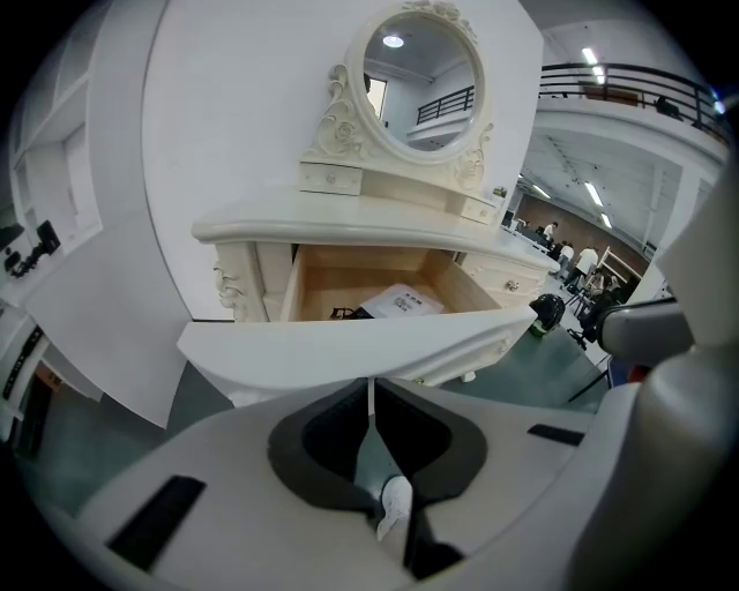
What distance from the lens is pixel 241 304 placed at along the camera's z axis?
0.918 feet

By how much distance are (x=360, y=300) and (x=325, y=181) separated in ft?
1.127

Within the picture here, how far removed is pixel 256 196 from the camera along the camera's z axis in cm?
32.7

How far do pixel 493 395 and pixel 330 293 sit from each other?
106.7 cm

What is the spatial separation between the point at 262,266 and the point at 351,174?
0.340m

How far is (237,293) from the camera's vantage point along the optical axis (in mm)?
265

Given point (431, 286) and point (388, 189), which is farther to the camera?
point (388, 189)

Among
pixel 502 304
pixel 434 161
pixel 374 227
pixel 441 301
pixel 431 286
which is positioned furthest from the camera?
pixel 434 161

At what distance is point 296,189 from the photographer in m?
0.442

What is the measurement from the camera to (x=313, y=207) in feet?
0.916

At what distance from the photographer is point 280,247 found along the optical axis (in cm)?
26.3

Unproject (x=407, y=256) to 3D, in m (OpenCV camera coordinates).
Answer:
(0.091, -0.091, 0.403)

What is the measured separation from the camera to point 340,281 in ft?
1.142

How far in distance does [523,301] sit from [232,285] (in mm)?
786

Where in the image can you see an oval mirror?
(417, 75)

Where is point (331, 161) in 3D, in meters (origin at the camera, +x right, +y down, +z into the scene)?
(-0.095, -0.345, 0.378)

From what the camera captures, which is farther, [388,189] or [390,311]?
[388,189]

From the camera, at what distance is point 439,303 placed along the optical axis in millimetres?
345
